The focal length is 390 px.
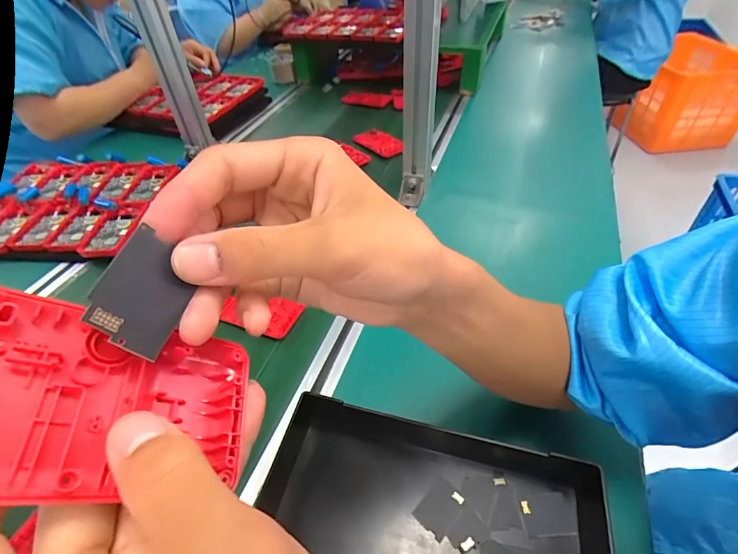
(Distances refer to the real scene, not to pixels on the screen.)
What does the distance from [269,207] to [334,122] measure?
934 millimetres

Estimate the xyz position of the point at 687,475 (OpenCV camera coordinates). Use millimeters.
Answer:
(331, 206, 404)

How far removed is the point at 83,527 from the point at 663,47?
2.147 meters

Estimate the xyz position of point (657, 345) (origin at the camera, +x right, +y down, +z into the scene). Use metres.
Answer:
(0.188, 0.045, 0.253)

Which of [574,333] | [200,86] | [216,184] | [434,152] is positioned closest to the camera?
[216,184]

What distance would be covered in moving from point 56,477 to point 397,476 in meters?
0.296

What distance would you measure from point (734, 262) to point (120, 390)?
0.347 m

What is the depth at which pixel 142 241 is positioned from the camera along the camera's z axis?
14.1 cm

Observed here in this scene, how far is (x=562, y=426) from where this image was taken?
1.259 ft

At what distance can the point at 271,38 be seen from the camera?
129.1 centimetres

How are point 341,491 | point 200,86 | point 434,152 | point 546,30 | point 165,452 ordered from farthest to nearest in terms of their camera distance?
1. point 546,30
2. point 200,86
3. point 434,152
4. point 341,491
5. point 165,452

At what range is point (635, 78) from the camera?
1.581 m

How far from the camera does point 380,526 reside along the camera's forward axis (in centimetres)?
32.4

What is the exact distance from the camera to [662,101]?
2.120 metres

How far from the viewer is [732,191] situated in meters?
1.286

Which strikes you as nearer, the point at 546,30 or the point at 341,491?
the point at 341,491

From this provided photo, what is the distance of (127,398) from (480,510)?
300 millimetres

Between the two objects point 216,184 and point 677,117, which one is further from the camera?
point 677,117

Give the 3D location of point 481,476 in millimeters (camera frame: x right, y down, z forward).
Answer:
(101, 178, 348)

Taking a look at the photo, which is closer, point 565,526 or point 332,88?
point 565,526

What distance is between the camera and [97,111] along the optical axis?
846mm

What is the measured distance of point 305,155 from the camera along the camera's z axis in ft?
0.585

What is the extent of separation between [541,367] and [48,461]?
0.292 meters
